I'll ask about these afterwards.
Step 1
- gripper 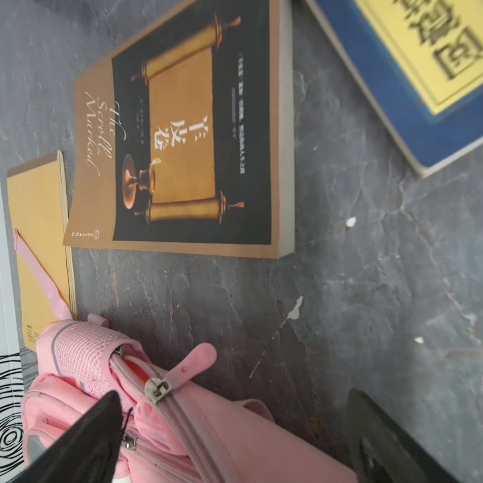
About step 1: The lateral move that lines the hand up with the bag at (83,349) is 11.0 cm to the left.
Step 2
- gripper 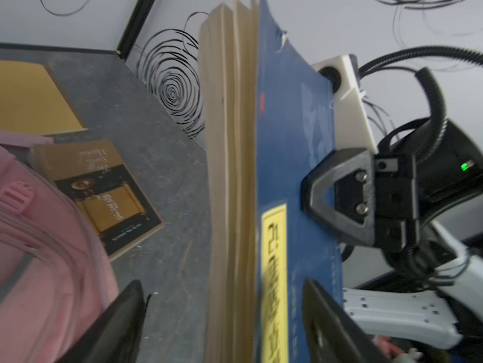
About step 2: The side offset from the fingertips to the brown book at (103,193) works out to 21.0 cm to the left.
